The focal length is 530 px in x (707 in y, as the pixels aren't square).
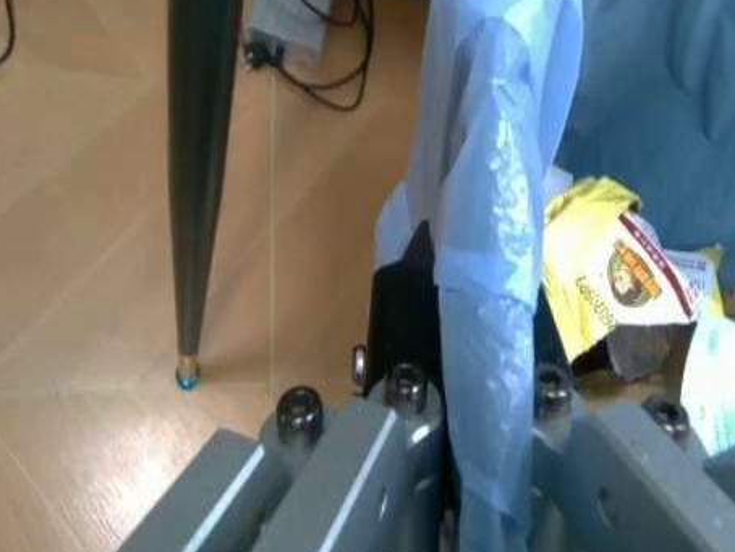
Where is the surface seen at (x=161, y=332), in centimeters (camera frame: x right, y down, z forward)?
(-29.3, 6.0, 77.5)

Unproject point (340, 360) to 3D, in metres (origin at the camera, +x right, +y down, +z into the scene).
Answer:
(-0.039, 0.096, 0.813)

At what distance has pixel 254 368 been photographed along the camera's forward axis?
78.8 centimetres

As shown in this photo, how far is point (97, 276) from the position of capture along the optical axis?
0.780 m

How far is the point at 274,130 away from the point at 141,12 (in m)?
0.273

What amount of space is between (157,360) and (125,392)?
2.00 inches

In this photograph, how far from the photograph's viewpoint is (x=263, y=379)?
0.787m

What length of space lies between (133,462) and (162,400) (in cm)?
6.8

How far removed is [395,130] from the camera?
0.951m

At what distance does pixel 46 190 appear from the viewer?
79.7 centimetres

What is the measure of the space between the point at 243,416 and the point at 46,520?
25.1cm

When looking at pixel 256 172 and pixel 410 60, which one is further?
pixel 410 60

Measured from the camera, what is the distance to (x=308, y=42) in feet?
3.022

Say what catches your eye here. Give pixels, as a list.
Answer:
- yellow-and-red wrapper [619, 276]
- light-blue bag [489, 282]

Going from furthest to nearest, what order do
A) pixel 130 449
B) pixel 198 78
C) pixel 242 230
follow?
1. pixel 242 230
2. pixel 130 449
3. pixel 198 78

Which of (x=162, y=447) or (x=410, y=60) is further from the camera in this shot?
(x=410, y=60)

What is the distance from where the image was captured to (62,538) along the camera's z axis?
68.7 cm

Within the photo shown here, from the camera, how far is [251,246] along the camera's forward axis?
0.838m
